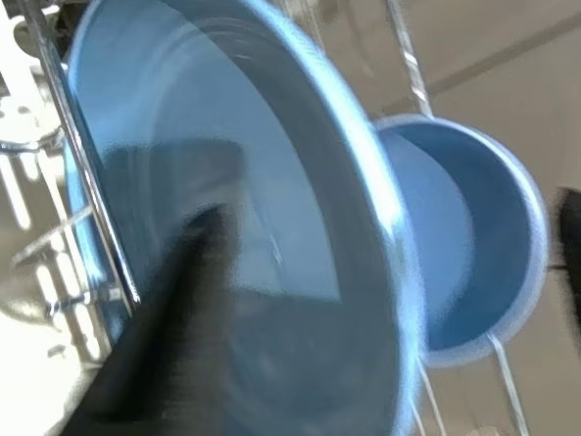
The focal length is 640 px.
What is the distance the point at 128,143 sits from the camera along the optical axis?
28.6cm

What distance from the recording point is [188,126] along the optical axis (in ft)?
0.86

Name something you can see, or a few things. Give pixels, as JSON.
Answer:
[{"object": "plate", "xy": [290, 226]}]

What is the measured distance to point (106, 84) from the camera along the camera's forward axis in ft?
0.91

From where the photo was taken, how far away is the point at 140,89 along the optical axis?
272 mm

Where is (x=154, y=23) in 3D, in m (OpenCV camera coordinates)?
(-0.050, -0.072, 0.246)

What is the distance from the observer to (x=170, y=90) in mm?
262

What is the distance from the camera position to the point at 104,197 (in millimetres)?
278

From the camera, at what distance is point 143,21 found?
0.812 feet

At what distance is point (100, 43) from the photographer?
0.26m
